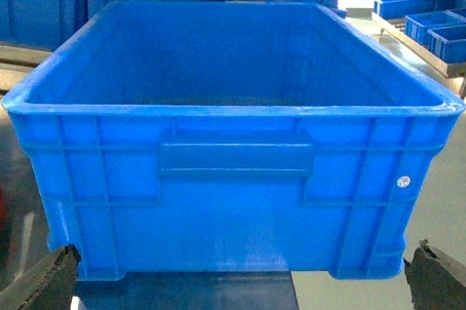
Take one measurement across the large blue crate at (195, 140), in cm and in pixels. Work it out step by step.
Physical size ≈ 31.2 cm
Edges: (20, 141), (447, 139)
Size in the image = sqrt((447 - 20)^2 + (141 - 139)^2) = 427 px
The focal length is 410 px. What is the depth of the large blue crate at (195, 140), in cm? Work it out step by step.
Distance from the camera = focal length * physical size / size in the image = 410 * 31.2 / 427 = 30.0 cm
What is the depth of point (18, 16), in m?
0.813
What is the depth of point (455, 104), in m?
0.294
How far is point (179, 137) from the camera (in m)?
0.290
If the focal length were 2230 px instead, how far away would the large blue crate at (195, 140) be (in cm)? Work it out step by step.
Distance from the camera = focal length * physical size / size in the image = 2230 * 31.2 / 427 = 162.9 cm
